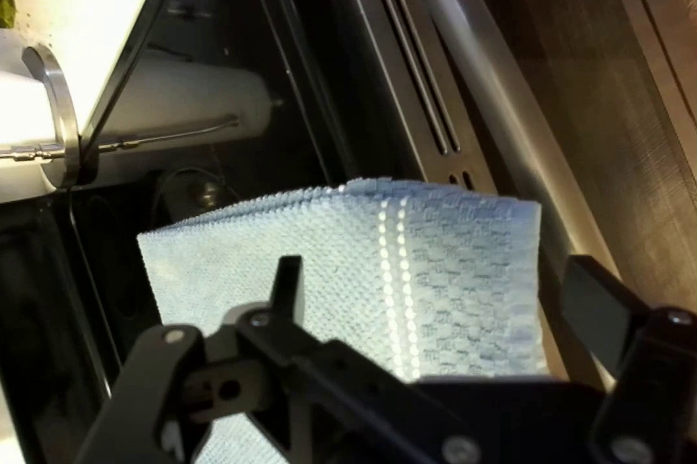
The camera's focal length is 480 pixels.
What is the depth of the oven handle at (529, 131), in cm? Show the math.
Real span: about 2.8 cm
Endpoints: (497, 147), (547, 123)
Apparent span = sqrt((547 - 497)^2 + (147 - 123)^2) = 55 px
Depth = focal length * real span / apparent span = 480 * 2.8 / 55 = 24.4 cm
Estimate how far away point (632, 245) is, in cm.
104.0
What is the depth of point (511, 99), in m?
0.24
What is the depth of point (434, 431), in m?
0.07
